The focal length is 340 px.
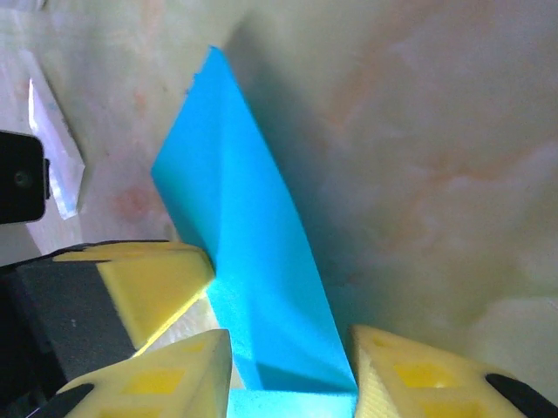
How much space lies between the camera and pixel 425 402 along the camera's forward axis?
0.06 m

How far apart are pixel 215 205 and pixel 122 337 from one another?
2.34 inches

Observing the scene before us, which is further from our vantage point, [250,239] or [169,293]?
[169,293]

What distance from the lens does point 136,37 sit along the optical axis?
5.85 inches

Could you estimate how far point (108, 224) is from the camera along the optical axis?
25.1 cm

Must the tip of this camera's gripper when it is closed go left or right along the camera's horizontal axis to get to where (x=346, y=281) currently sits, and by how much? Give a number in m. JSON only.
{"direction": "right", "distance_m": 0.018}

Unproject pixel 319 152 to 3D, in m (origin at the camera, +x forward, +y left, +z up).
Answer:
(0.097, -0.011, 0.016)

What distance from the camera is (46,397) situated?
0.14 m

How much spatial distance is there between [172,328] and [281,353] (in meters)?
0.13

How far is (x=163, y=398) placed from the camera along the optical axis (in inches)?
2.37

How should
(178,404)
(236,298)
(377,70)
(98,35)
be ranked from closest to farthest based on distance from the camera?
1. (178,404)
2. (377,70)
3. (236,298)
4. (98,35)

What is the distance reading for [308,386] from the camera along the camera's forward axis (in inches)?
4.14

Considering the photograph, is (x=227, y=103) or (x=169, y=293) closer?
(x=227, y=103)

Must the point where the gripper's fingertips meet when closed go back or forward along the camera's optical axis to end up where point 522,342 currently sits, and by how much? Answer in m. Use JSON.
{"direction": "back", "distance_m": 0.020}

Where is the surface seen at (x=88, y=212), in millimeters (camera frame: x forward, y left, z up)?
(280, 161, -3)

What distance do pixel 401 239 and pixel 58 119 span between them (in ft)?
0.83

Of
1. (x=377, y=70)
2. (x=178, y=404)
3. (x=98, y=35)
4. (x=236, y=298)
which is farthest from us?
(x=98, y=35)

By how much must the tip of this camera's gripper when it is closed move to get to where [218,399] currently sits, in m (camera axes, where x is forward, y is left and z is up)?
(-0.012, 0.017, -0.009)

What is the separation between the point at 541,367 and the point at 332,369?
1.91 inches

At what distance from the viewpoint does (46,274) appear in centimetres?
12.6

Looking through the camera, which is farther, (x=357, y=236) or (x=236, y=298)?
(x=236, y=298)

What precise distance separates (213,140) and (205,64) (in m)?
0.02

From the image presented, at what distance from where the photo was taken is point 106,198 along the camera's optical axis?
0.24 metres

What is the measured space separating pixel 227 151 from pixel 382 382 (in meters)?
0.08

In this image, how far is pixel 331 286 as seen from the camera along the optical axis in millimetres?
108

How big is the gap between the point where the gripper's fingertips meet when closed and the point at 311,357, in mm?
14

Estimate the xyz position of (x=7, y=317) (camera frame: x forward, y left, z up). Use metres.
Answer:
(0.134, 0.109, -0.043)
